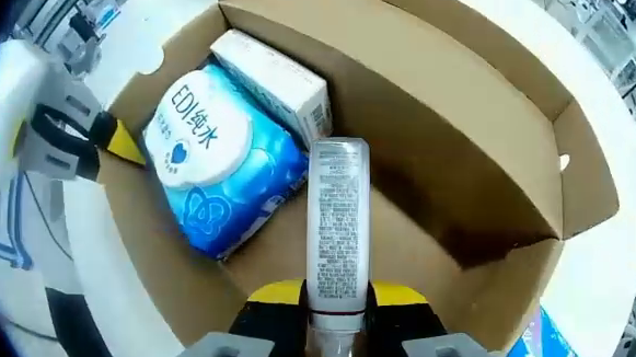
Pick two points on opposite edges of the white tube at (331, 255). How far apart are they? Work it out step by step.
Physical span: about 2.7 cm
Edges: (308, 255), (368, 256)
Apparent span = sqrt((368 - 308)^2 + (256 - 255)^2) = 60 px
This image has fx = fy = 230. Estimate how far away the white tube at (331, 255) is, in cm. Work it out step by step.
Distance from the camera = focal length * physical span / apparent span = 230 * 2.7 / 60 = 10.3 cm
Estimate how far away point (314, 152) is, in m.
0.104
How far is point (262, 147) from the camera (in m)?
0.130
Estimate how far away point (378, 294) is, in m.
0.088
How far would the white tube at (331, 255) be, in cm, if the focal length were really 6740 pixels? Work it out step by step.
Distance from the camera = focal length * physical span / apparent span = 6740 * 2.7 / 60 = 303.3 cm
